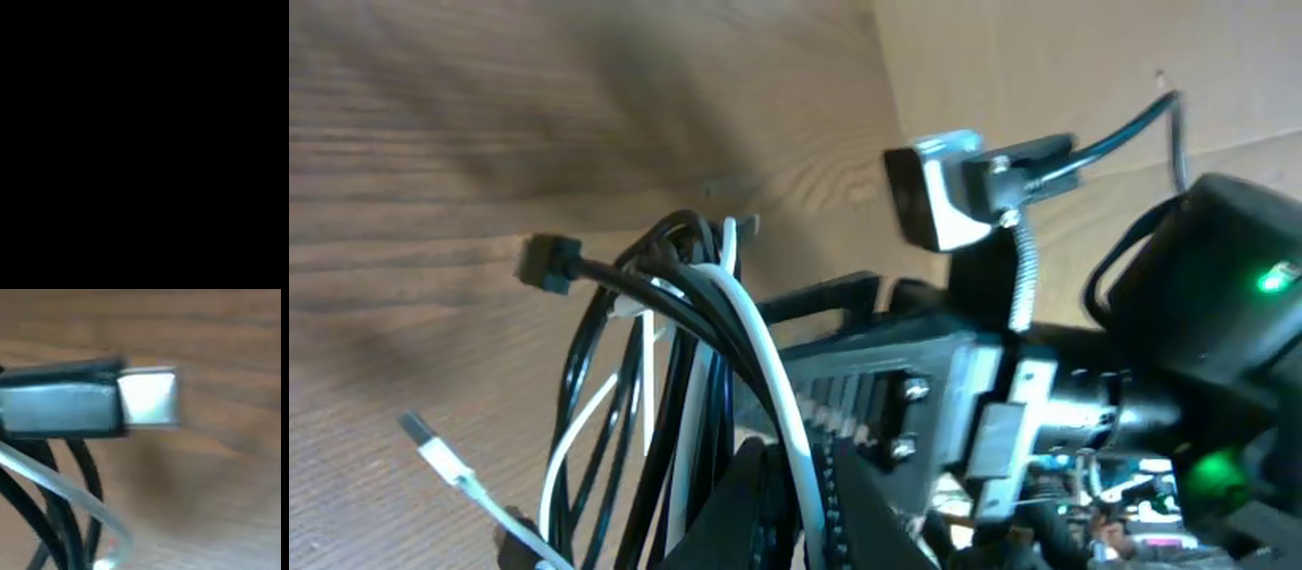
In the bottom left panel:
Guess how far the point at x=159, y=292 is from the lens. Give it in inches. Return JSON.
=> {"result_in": 9.7}
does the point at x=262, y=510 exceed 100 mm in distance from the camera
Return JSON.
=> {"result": true}
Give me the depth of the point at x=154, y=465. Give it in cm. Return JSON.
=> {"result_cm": 23.9}
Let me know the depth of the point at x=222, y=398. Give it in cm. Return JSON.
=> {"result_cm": 22.8}
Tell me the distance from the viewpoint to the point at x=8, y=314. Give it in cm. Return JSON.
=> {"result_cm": 28.8}
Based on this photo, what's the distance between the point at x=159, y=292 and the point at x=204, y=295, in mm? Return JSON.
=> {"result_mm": 22}
